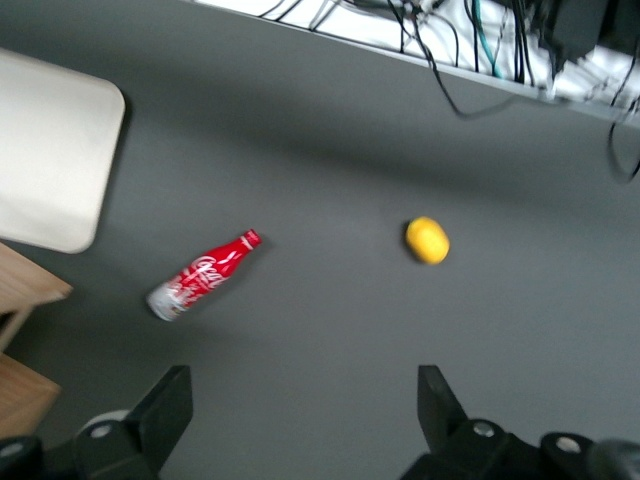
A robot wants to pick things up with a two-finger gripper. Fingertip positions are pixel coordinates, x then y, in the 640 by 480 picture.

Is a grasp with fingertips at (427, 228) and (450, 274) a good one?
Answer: No

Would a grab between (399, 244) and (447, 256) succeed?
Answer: Yes

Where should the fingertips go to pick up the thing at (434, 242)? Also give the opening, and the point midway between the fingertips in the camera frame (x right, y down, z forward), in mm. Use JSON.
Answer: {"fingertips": [[406, 252], [443, 228]], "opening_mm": 75, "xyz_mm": [172, 0, 660]}

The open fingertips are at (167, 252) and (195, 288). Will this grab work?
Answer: No

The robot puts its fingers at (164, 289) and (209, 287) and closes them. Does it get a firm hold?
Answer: No

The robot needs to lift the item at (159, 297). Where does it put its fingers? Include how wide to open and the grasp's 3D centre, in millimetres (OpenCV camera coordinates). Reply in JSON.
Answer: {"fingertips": [[194, 254], [223, 289]], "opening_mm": 72, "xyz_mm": [-185, 50, 617]}

